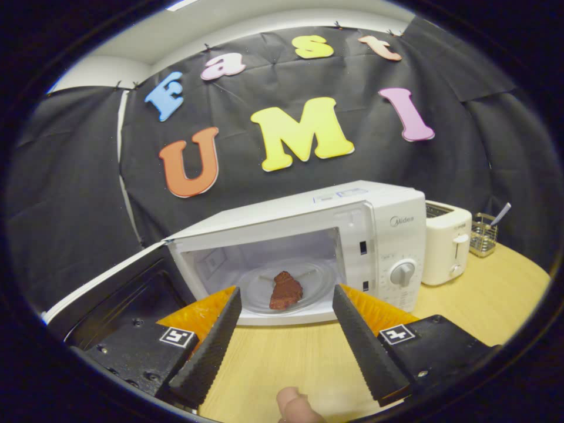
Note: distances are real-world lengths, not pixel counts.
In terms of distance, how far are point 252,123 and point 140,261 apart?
0.70 meters

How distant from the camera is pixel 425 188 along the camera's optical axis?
651mm

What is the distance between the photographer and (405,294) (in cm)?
23.6

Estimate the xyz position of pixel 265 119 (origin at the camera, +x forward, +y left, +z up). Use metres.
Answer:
(0.687, 0.064, 0.427)

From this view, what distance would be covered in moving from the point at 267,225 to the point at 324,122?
616mm

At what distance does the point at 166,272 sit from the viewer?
26.4 centimetres

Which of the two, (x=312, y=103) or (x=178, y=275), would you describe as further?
(x=312, y=103)

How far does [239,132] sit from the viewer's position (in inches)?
27.64

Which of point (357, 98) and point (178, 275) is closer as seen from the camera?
point (178, 275)

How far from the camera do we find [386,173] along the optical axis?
0.67 meters

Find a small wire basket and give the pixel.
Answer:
[484,235]

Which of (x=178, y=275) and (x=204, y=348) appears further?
(x=178, y=275)

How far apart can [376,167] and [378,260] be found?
1.864 ft

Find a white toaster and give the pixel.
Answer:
(446, 241)

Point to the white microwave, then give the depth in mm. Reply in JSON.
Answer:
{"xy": [388, 235], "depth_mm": 226}

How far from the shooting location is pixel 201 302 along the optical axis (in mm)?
114

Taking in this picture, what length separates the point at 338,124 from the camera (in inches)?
26.31

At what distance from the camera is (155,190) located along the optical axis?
76.1cm

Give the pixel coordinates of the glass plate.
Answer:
[312,276]

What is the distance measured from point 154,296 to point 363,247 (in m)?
0.33

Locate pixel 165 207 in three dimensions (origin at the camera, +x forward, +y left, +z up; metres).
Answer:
(0.768, 0.548, 0.023)
